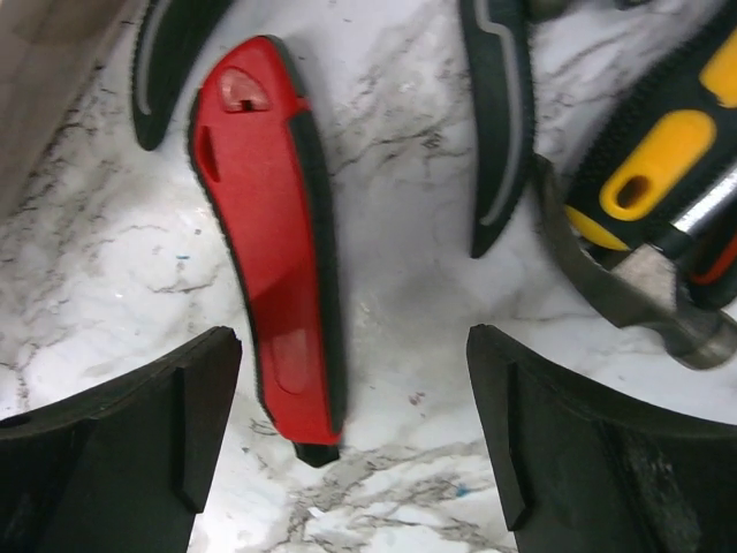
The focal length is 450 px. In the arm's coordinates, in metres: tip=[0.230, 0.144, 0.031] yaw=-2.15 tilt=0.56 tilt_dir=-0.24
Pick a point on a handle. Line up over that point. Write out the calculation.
Handle: pixel (666, 143)
Where the gripper would land: (365, 314)
Error right in the picture: about 0.080 m
Error up in the picture: about 0.063 m
Picture right, in the arm's axes = (cos(yaw), sin(yaw)) = (cos(-2.15), sin(-2.15)) = (-0.547, -0.837)
Picture up, in the arm's axes = (-sin(yaw), cos(yaw)) = (0.837, -0.547)
Move = error right * picture right + error up * picture up = 0.080 * (-0.547, -0.837) + 0.063 * (0.837, -0.547) = (0.009, -0.101) m
Target = tip + move = (0.230, 0.144) + (0.009, -0.101) = (0.239, 0.043) m
Distance to move = sqrt(0.009^2 + (-0.101)^2) = 0.101 m
Lined up to begin with (within 0.02 m)? 0.101 >= 0.02, so no
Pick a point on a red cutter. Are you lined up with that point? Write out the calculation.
Red cutter: pixel (257, 156)
Where the gripper would land: (365, 314)
Error right in the picture: about -0.027 m
Error up in the picture: about 0.059 m
Picture right, in the arm's axes = (cos(yaw), sin(yaw)) = (cos(-2.15), sin(-2.15)) = (-0.547, -0.837)
Picture up, in the arm's axes = (-sin(yaw), cos(yaw)) = (0.837, -0.547)
Move = error right * picture right + error up * picture up = -0.027 * (-0.547, -0.837) + 0.059 * (0.837, -0.547) = (0.064, -0.010) m
Target = tip + move = (0.230, 0.144) + (0.064, -0.010) = (0.294, 0.134) m
Distance to move = sqrt(0.064^2 + (-0.010)^2) = 0.065 m
Lined up (within 0.02 m)? 0.065 >= 0.02, so no
